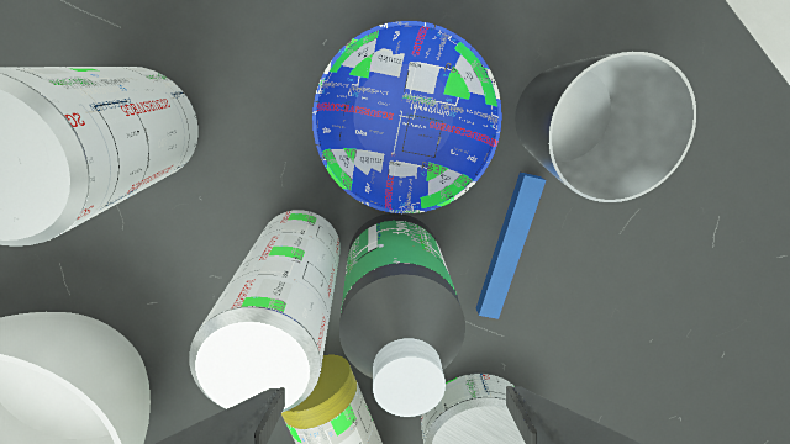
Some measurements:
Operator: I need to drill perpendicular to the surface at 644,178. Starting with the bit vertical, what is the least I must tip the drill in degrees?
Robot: 87
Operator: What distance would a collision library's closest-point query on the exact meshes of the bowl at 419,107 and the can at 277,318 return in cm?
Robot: 3.2
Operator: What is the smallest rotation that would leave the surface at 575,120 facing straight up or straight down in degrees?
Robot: 0
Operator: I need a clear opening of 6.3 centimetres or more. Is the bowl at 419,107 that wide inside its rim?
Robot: yes
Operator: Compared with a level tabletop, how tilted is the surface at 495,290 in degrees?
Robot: 1
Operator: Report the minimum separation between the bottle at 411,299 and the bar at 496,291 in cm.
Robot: 3.7
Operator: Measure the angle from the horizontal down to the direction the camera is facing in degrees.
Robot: 71
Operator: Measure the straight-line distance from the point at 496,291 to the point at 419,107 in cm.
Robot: 13.7
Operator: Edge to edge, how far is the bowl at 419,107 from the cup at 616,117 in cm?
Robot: 1.6
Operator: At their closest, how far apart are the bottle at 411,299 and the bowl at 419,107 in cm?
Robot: 1.3
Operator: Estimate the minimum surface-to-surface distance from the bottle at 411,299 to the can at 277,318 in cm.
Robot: 0.5
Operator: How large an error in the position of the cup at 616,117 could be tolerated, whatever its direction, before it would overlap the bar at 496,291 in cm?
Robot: 1.0
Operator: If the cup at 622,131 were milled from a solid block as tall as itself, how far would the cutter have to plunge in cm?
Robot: 6.9
